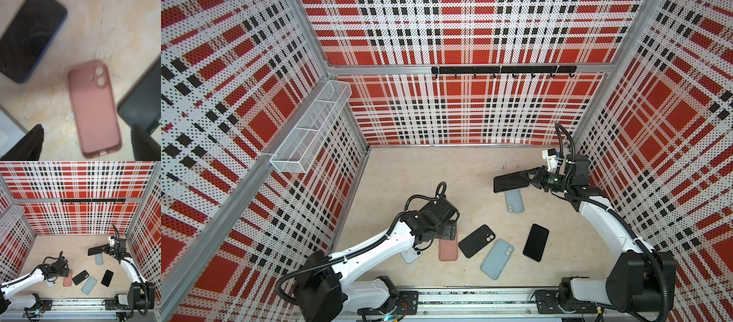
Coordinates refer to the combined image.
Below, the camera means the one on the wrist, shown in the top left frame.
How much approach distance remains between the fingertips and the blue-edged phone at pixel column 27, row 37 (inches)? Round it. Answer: Approximately 5 in.
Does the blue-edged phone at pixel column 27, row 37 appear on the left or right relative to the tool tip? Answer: Left for the blue-edged phone at pixel column 27, row 37.
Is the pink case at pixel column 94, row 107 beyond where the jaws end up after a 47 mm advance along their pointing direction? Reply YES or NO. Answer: YES.
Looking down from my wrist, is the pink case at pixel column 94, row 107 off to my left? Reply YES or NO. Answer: NO.
